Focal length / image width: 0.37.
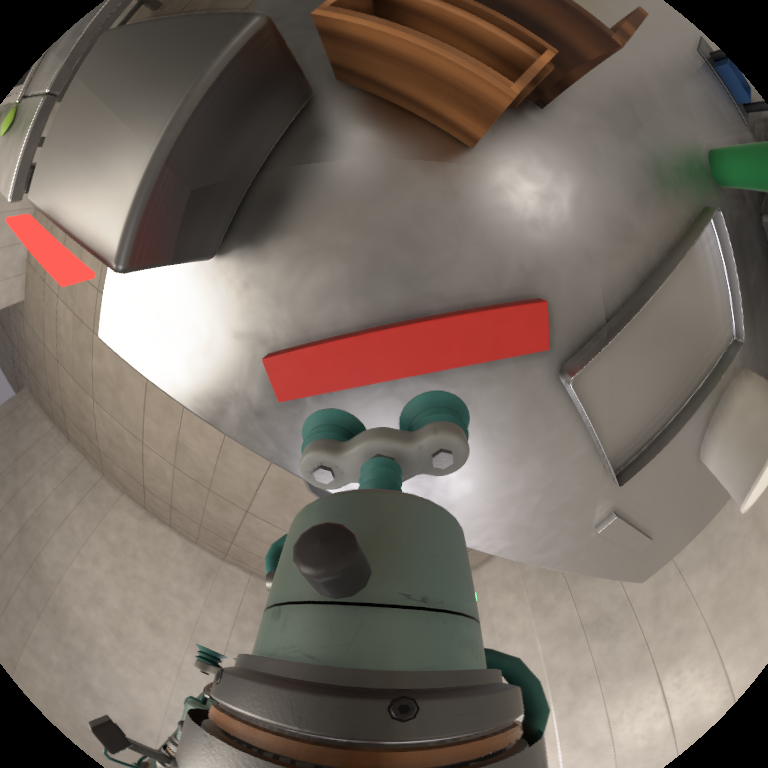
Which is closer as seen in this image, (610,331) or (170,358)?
(610,331)

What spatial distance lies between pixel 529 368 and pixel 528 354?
16 mm

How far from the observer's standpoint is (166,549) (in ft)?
5.720

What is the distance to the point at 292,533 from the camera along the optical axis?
0.062 metres

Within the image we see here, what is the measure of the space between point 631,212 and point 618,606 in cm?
173.6

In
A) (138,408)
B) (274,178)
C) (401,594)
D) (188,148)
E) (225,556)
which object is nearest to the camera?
(401,594)

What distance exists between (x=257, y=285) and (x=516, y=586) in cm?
216.2

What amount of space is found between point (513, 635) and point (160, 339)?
86.37 inches

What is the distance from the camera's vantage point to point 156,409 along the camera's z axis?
1.347 m

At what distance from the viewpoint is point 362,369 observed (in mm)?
263

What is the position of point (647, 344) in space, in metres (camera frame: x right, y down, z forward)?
(0.333, -0.050, 0.251)

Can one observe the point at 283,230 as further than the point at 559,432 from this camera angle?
No

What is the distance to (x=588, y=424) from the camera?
0.280 metres

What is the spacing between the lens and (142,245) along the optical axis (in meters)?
0.126

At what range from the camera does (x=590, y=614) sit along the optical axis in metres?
0.893

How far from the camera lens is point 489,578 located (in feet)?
5.574

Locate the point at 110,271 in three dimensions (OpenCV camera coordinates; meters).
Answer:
(-0.359, -0.148, 0.231)

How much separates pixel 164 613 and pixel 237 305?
272.8cm

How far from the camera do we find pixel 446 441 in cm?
10.3

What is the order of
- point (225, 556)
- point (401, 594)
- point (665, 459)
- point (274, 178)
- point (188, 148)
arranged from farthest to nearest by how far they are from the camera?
point (225, 556) → point (665, 459) → point (274, 178) → point (188, 148) → point (401, 594)

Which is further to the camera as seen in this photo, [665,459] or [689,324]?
[665,459]

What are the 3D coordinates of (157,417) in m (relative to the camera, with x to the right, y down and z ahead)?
(-1.398, 0.207, 1.373)

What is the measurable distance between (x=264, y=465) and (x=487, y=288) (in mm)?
1542
